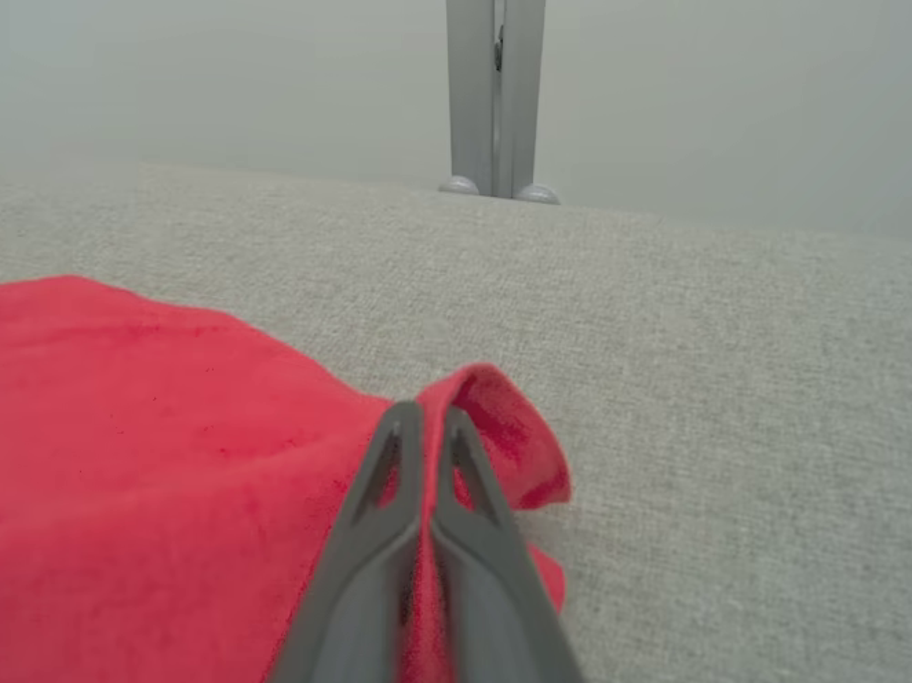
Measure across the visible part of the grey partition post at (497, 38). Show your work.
True span: about 7.3 cm
Opposite edges: (448, 38), (542, 38)
Span in pixels = 542 - 448 = 94 px
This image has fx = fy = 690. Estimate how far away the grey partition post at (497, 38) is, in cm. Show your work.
Distance from the camera = focal length * true span / span in pixels = 690 * 7.3 / 94 = 53.6 cm
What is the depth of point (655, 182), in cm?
55.9
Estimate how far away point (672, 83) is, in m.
0.510
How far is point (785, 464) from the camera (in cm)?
17.0
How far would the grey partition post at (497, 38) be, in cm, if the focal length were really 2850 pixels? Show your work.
Distance from the camera = focal length * true span / span in pixels = 2850 * 7.3 / 94 = 221.3 cm
